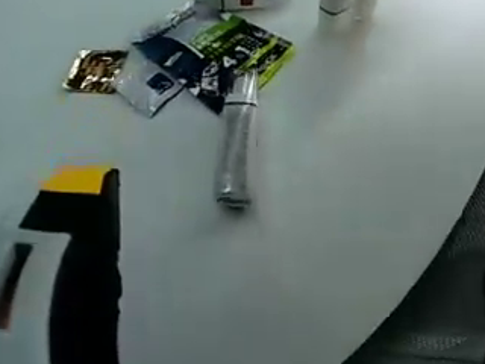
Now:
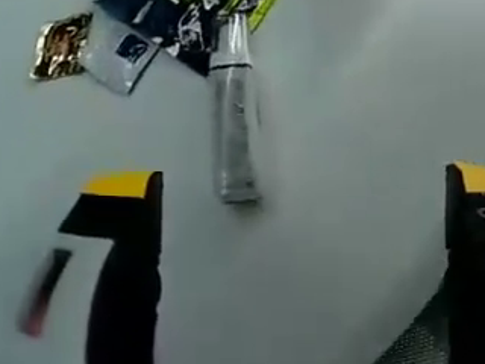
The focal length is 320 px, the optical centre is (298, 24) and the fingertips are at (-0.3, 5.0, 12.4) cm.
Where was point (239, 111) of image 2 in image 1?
[244, 135]
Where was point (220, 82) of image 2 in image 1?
[231, 114]
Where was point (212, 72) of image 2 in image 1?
[226, 107]
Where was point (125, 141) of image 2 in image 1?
[141, 151]
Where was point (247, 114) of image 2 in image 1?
[249, 139]
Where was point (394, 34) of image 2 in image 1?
[376, 106]
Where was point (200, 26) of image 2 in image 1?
[218, 79]
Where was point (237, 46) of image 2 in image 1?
[247, 91]
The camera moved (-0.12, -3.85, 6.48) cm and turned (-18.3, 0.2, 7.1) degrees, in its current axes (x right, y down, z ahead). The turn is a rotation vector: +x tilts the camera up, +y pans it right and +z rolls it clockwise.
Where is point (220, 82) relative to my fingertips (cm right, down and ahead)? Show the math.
In image 1: (231, 114)
Lens distortion: small
Without the rotation = (231, 114) rotated by (18.3, -0.2, -7.1) degrees = (238, 17)
Shift in y = 17 - 82 = -65 px
Pixels from centre = 17 - 24 = -7 px
Depth = (focal length * move down - pixels from centre * move ahead) / shift = (320 * (-3.85) - (-7) * 6.48) / (-65) = (-1232 - (-45.36)) / (-65) = -1186.64 / (-65) = 18.3 cm
Right of the camera: about -4.6 cm
Down from the camera: about 3.4 cm
Offset = (right, down, depth) - fingertips = (-4.6, 3.4, 18.3) - (-0.3, 5.0, 12.4) = (-4.3, -1.6, 5.9) cm
Between the fingers? no
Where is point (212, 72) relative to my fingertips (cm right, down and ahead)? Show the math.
In image 1: (226, 107)
Lens distortion: small
Without the rotation = (226, 107) rotated by (18.3, -0.2, -7.1) degrees = (232, 11)
Shift in y = 11 - 72 = -61 px
Pixels from centre = 11 - 24 = -13 px
Depth = (focal length * move down - pixels from centre * move ahead) / shift = (320 * (-3.85) - (-13) * 6.48) / (-61) = (-1232 - (-84.24)) / (-61) = -1147.76 / (-61) = 18.8 cm
Right of the camera = (x - centre x) * depth / focal length = (212 - 298) * 18.8 / 320 = -5.1 cm
Down from the camera = (y - centre y) * depth / focal length = (72 - 24) * 18.8 / 320 = 2.8 cm
Offset = (right, down, depth) - fingertips = (-5.1, 2.8, 18.8) - (-0.3, 5.0, 12.4) = (-4.8, -2.2, 6.4) cm
Between the fingers? no
